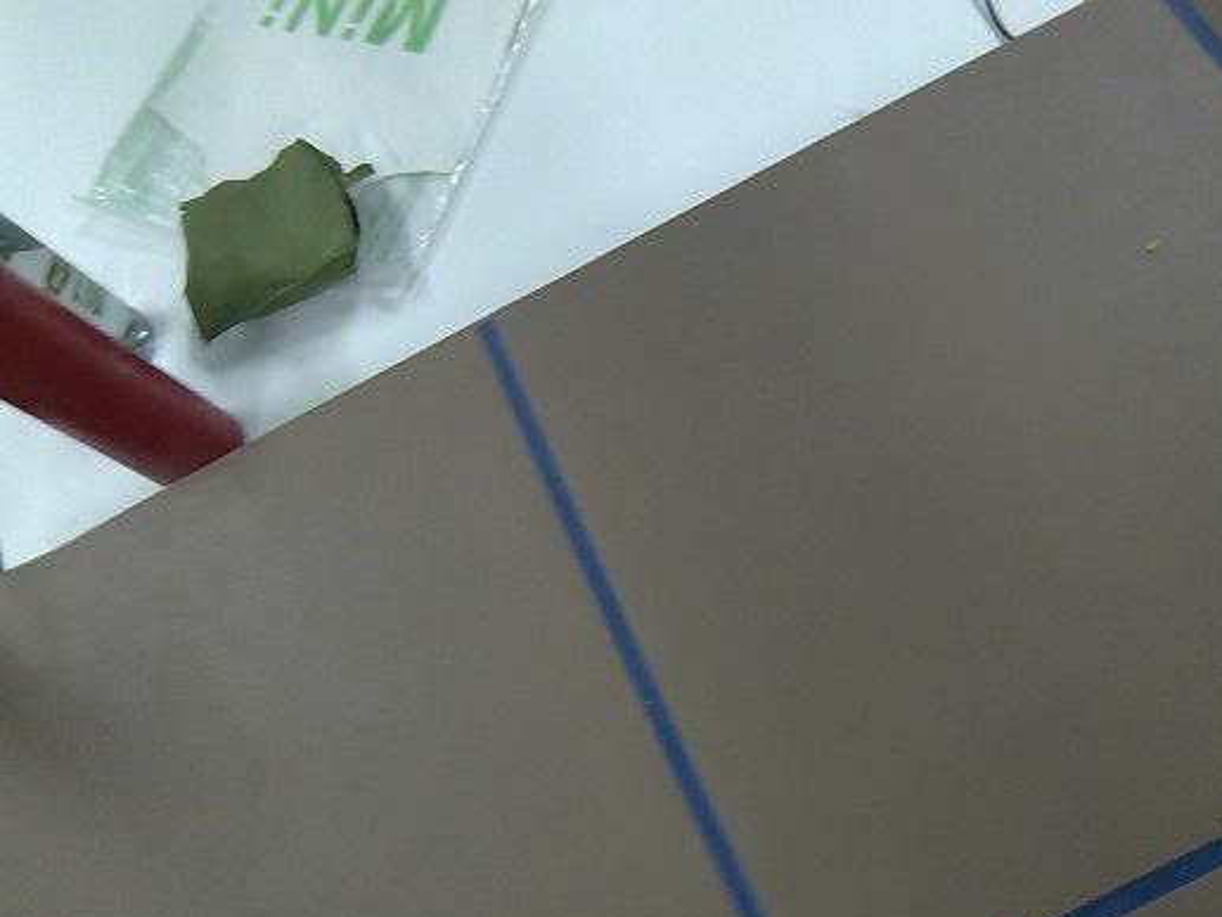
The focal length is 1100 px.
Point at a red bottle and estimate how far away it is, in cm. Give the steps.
Pixel: (65, 373)
Edges: (68, 433), (125, 346)
Size in the image = sqrt((125 - 68)^2 + (433 - 346)^2) = 104 px
True size ≈ 5.8 cm
Depth = focal length * true size / size in the image = 1100 * 5.8 / 104 = 61.3 cm
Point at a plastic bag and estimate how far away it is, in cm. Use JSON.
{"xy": [391, 84], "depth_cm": 79.1}
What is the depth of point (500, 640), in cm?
53.2
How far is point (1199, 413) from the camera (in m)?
0.495
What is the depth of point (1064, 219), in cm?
54.0
